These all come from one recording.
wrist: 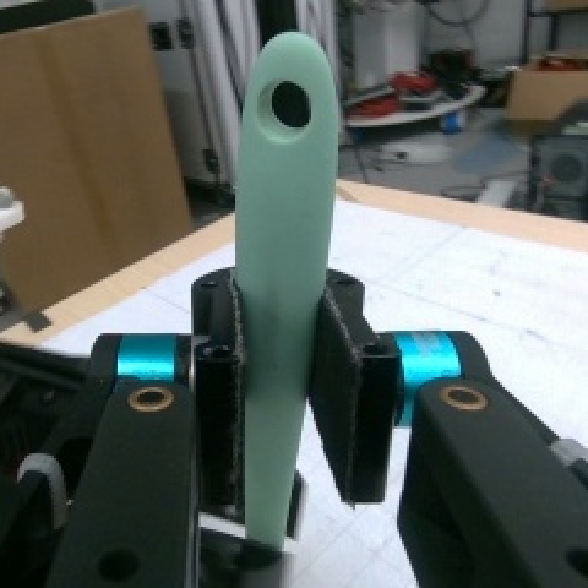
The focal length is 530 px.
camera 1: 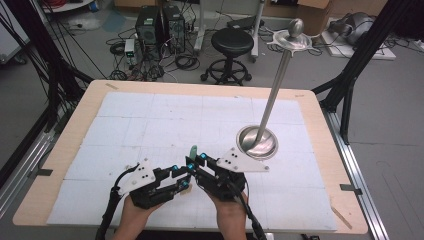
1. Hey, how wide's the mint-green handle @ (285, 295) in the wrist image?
1.6 centimetres
